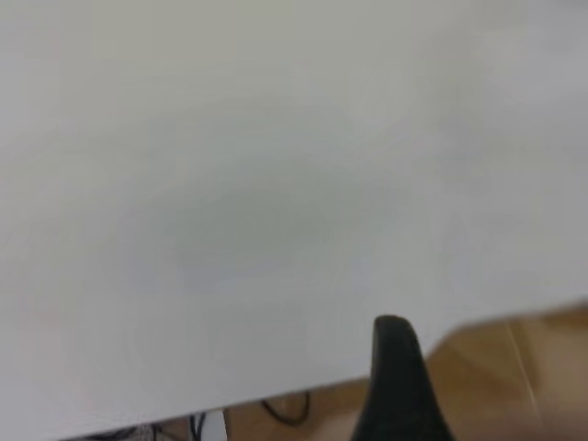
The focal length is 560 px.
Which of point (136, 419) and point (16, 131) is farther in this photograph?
point (16, 131)

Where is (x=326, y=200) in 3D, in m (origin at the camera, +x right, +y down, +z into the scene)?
(0.024, -0.024, 0.518)

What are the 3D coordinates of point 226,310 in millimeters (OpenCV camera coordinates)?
(-64, 72, 486)

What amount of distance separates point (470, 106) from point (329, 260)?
8.17 inches

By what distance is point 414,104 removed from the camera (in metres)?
0.549

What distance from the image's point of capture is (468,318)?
18.79 inches

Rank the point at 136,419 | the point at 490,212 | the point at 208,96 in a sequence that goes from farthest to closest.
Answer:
the point at 208,96 → the point at 490,212 → the point at 136,419

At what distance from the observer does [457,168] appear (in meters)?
0.525

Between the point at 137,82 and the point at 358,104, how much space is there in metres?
0.223

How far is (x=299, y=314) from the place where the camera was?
1.585 ft

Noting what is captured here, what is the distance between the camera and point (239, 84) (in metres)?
0.564

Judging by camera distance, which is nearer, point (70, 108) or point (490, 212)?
point (490, 212)

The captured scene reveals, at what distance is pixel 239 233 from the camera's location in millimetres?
510

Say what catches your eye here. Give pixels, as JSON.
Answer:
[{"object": "wooden floor", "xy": [514, 368]}]

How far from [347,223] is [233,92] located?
0.178m

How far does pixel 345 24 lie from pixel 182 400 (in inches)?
15.67

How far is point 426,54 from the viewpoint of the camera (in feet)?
1.864

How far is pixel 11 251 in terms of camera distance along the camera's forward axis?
0.511 m
